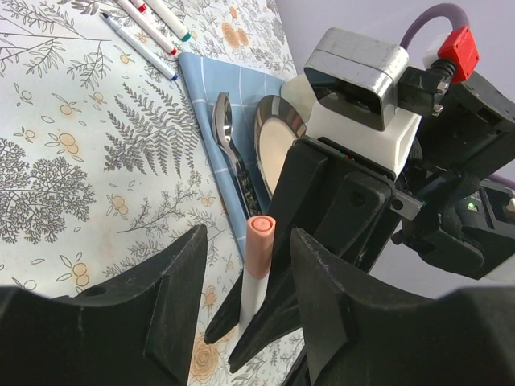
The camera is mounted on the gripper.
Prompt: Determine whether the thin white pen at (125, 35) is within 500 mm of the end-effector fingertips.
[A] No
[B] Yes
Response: [B]

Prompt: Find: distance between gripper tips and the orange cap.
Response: 20 mm

